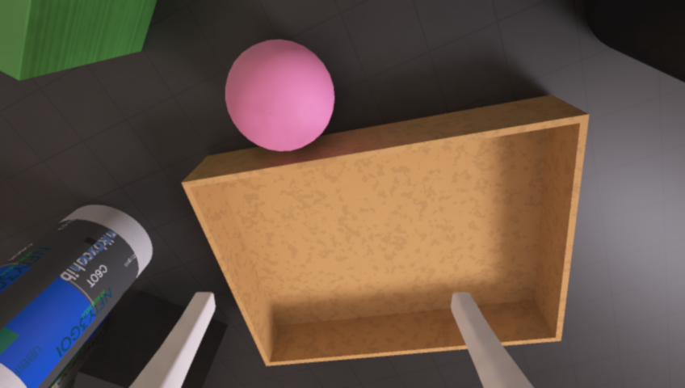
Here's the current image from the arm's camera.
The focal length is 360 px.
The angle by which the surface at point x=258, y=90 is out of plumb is 67 deg.
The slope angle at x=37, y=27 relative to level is 90 deg.
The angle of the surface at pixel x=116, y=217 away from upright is 0 deg.
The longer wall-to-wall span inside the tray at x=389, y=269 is 16.0 centimetres.
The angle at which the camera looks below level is 61 deg.
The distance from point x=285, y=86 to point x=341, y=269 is 12.0 centimetres.
